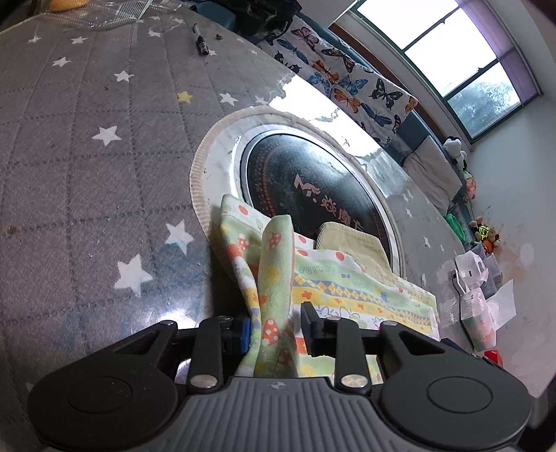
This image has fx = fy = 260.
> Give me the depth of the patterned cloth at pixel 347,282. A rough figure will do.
0.21 m
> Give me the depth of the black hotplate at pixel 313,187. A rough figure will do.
0.29 m
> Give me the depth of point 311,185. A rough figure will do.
0.29 m
